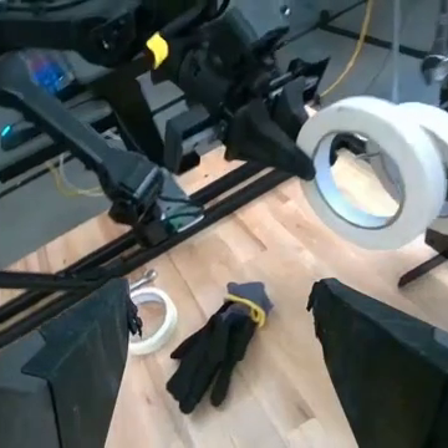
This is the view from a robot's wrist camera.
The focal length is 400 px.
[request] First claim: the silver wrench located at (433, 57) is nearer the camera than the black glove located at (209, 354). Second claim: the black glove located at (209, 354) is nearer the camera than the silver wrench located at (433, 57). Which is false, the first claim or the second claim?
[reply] The second claim.
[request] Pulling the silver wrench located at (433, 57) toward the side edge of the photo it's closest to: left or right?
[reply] Right.
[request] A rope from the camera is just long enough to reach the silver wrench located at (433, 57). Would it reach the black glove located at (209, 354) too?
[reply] No.
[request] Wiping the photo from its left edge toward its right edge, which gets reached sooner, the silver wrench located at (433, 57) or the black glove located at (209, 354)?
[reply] The black glove.
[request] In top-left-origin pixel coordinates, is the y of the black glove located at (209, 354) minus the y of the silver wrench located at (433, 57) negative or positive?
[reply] Positive.
